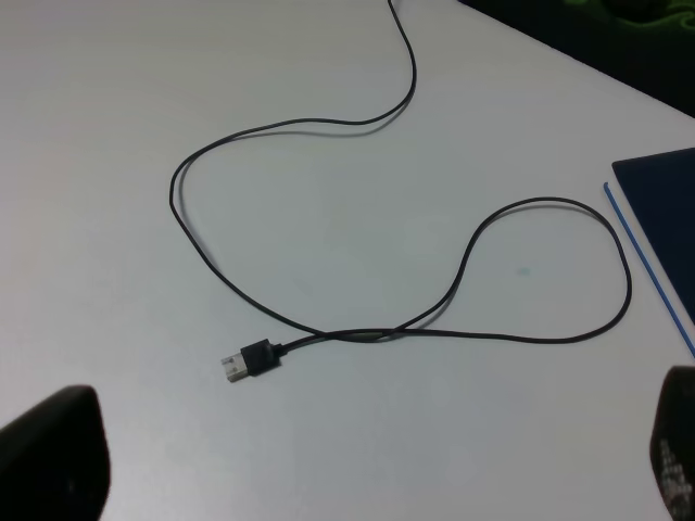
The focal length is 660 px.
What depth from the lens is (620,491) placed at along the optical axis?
108 mm

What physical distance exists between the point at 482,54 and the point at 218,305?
11.21 inches

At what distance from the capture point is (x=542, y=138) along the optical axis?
0.461 meters

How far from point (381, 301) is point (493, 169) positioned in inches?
5.11

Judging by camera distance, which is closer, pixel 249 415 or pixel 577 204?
pixel 249 415

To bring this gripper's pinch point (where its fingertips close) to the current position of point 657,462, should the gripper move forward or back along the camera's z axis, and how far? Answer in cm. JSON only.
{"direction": "back", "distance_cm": 2.8}

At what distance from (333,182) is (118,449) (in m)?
0.353

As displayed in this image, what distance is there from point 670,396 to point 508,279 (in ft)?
0.967

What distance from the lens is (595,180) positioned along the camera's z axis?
43.9 cm

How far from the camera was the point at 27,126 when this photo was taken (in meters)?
0.471

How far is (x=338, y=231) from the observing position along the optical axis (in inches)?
16.35

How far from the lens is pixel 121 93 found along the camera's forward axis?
0.489 meters

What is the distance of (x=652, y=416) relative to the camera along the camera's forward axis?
0.102 metres

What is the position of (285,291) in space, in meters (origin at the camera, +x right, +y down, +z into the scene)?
(-0.040, 0.016, 0.390)

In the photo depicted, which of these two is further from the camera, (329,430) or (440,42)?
(440,42)

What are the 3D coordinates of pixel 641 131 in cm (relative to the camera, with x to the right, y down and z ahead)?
(20.0, -9.2, 46.3)

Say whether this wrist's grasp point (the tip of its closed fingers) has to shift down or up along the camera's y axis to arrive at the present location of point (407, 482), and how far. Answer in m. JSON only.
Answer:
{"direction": "down", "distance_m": 0.078}

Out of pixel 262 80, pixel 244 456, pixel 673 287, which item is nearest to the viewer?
pixel 244 456

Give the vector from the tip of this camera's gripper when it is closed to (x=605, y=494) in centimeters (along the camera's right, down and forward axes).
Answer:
(4.0, 0.9, -1.0)

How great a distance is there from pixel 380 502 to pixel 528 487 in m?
0.073

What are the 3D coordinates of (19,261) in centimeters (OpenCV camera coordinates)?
(-20.4, -0.2, 40.6)

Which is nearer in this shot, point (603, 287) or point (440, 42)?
point (603, 287)

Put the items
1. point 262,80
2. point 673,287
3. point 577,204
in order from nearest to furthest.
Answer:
point 673,287 < point 577,204 < point 262,80

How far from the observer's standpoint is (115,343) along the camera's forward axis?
372 millimetres

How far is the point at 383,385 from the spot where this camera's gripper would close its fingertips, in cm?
23.4

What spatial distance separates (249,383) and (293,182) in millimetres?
146

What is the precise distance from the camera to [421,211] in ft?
1.392
